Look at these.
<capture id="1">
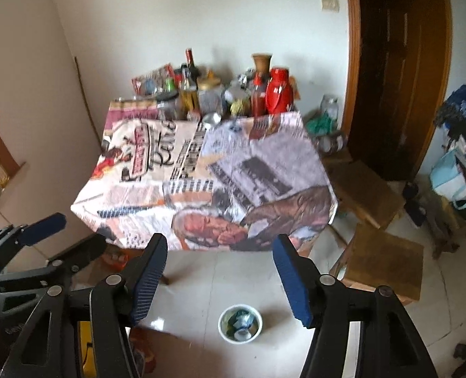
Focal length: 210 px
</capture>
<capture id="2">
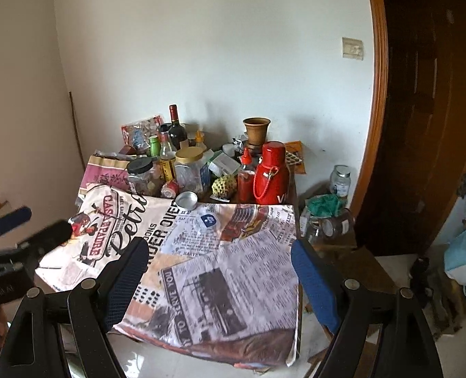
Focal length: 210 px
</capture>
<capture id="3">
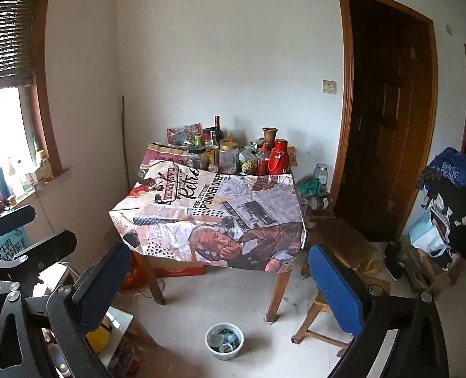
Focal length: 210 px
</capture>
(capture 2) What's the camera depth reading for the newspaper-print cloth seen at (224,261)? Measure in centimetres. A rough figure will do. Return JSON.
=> {"estimate_cm": 49}
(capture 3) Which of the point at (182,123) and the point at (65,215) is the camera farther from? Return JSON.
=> {"estimate": "point at (182,123)"}
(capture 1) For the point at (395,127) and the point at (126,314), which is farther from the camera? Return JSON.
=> {"estimate": "point at (395,127)"}
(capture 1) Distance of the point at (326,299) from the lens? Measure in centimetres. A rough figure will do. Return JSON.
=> {"estimate_cm": 7}
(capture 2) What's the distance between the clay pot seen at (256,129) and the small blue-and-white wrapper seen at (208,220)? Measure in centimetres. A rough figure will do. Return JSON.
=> {"estimate_cm": 31}
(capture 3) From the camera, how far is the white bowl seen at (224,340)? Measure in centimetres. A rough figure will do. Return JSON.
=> {"estimate_cm": 88}
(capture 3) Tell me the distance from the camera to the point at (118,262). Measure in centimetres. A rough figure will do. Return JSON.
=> {"estimate_cm": 9}
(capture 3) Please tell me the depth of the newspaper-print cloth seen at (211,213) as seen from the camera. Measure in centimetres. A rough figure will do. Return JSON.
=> {"estimate_cm": 80}
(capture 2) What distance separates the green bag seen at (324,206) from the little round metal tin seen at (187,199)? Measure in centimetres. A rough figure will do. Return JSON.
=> {"estimate_cm": 54}
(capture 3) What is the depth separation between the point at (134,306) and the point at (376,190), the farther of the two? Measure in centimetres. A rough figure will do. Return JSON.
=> {"estimate_cm": 74}
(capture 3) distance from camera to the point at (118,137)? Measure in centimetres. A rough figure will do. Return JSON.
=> {"estimate_cm": 135}
